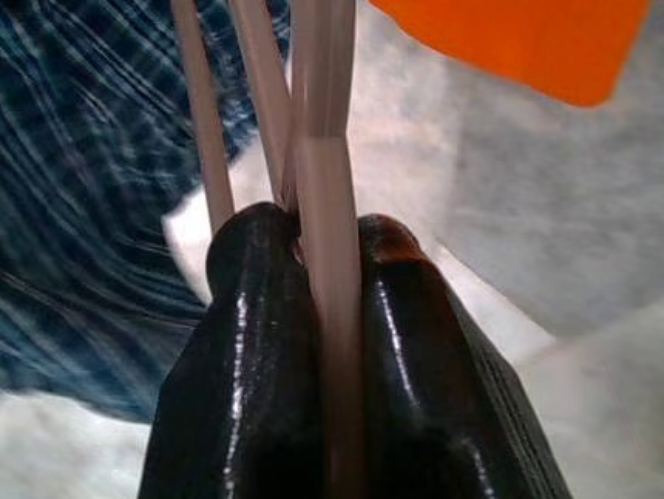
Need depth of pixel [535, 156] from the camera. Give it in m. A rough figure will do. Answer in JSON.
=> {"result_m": 0.80}
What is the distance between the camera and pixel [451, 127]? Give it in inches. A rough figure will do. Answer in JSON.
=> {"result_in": 33}
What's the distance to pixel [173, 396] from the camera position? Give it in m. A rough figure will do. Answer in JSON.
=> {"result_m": 0.06}
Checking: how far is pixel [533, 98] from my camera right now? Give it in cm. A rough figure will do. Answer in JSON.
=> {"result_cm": 83}
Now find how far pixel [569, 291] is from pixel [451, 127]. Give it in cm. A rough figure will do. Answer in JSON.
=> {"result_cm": 26}
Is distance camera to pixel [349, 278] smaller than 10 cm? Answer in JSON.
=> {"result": true}
